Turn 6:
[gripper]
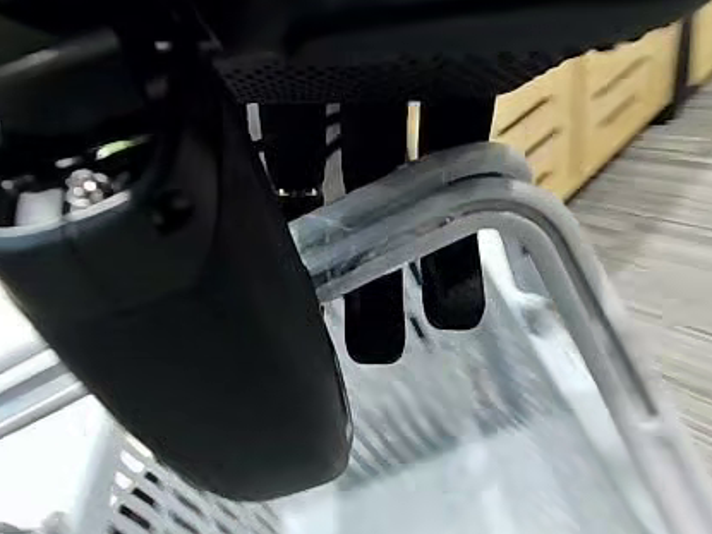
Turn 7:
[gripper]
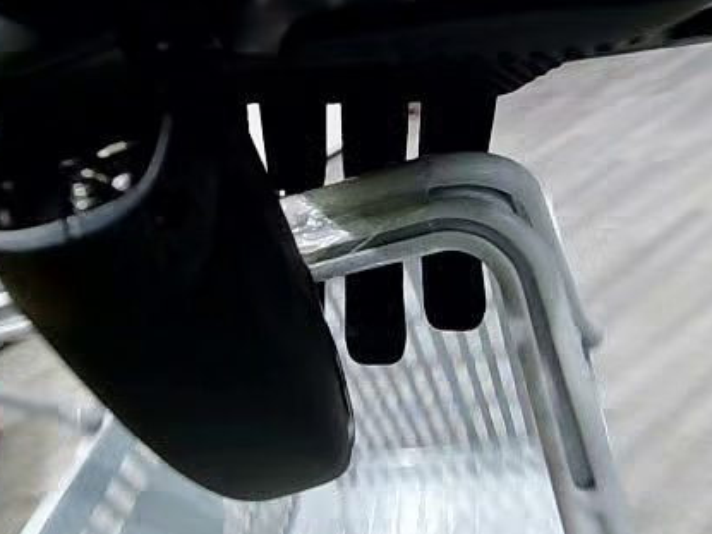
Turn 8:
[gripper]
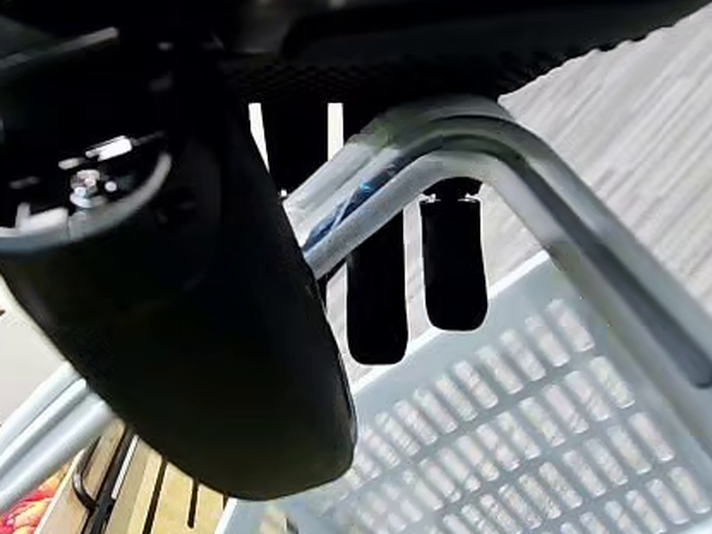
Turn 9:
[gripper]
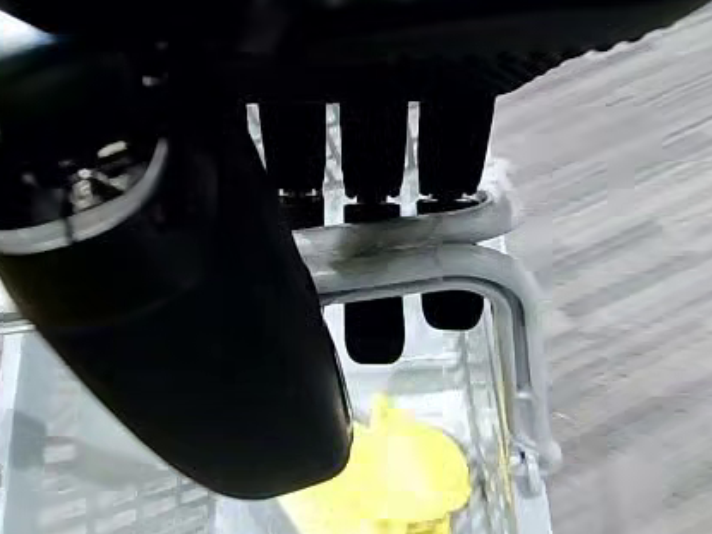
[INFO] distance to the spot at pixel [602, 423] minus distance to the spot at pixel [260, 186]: 58.9cm
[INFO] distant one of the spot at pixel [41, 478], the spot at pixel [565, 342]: the spot at pixel [565, 342]
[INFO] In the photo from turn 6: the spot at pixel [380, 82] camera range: 7.7cm
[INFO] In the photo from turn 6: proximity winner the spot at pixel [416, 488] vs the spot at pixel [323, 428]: the spot at pixel [323, 428]
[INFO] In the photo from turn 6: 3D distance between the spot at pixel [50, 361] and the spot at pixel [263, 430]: 7.5cm
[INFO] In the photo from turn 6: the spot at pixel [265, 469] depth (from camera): 8.0cm
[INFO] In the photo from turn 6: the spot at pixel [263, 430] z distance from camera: 7.5cm
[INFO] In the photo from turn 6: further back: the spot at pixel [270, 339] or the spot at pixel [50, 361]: the spot at pixel [50, 361]
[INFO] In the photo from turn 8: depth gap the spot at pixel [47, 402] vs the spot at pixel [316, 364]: 5.5cm
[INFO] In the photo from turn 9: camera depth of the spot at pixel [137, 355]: 6.7cm
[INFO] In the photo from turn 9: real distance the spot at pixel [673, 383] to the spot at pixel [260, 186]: 75.0cm
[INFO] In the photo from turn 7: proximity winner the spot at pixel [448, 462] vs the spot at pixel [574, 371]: the spot at pixel [574, 371]
